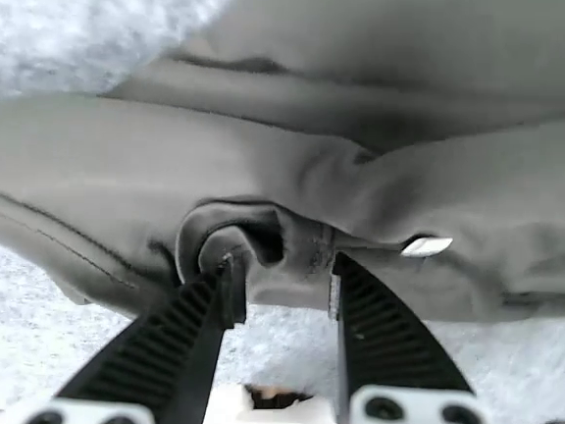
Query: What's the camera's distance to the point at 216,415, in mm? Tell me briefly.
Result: From the lens, the point at 216,415 is about 273mm away.
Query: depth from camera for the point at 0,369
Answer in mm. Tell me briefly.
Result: The distance between the lens and the point at 0,369 is 242mm.
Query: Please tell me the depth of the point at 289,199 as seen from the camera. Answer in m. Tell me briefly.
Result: The depth of the point at 289,199 is 0.159m.
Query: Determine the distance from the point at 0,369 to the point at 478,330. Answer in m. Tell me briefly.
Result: Straight-line distance, the point at 0,369 to the point at 478,330: 0.256m.
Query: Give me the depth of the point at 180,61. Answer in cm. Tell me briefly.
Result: The point at 180,61 has a depth from the camera of 13.5cm.
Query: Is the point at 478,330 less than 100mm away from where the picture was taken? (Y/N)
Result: N
